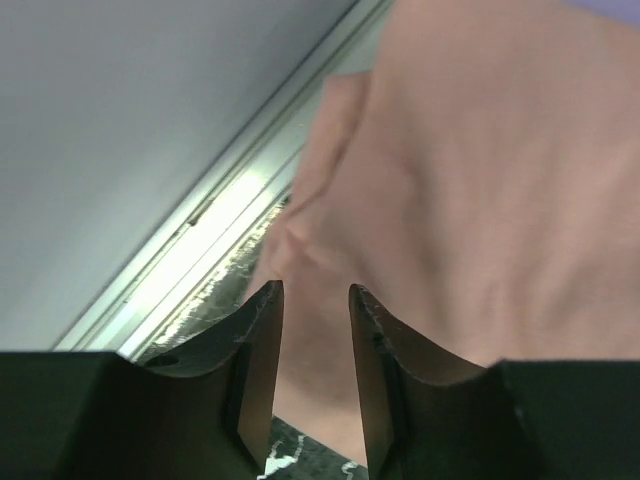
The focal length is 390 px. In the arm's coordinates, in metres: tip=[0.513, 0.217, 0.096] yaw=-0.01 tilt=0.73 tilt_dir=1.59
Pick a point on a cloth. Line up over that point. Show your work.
Cloth: at (467, 182)
Going straight down, the gripper lands at: (318, 284)
Offset right in the picture ~ 0.057 m
Offset up in the picture ~ 0.043 m
Picture right, in the arm's axes = (cos(yaw), sin(yaw)) = (cos(-0.01), sin(-0.01)) = (1.000, -0.010)
Picture up, in the arm's axes = (-sin(yaw), cos(yaw)) = (0.010, 1.000)
Move = offset right * picture right + offset up * picture up = 0.057 * (1.000, -0.010) + 0.043 * (0.010, 1.000) = (0.057, 0.042) m
Goal = tip + move = (0.513, 0.217) + (0.057, 0.042) = (0.570, 0.259) m
Distance to move = sqrt(0.057**2 + 0.042**2) = 0.071 m
Lined up before moving (within 0.02 m)? 0.071 >= 0.02, so no
